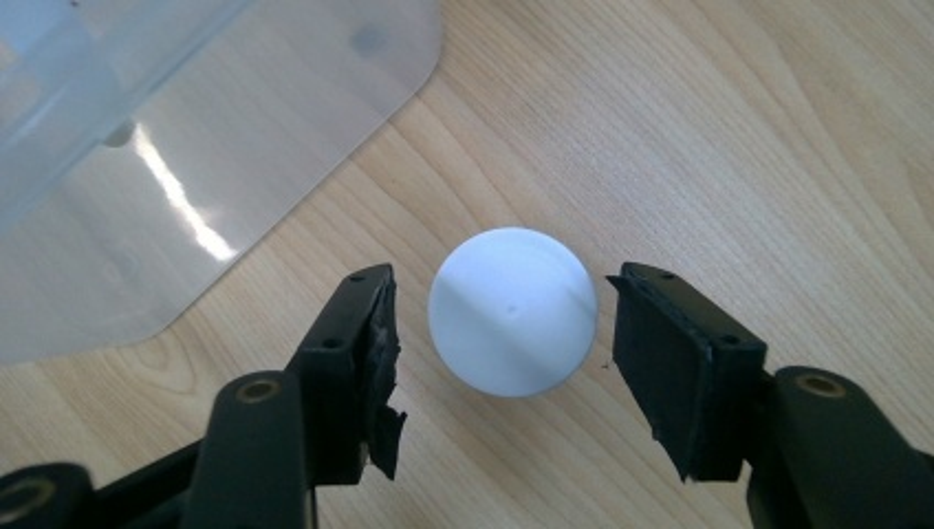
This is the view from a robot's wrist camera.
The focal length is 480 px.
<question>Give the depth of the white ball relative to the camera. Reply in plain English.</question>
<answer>The depth is 11.3 cm.</answer>
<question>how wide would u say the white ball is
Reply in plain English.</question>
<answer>Close to 3.9 cm.</answer>
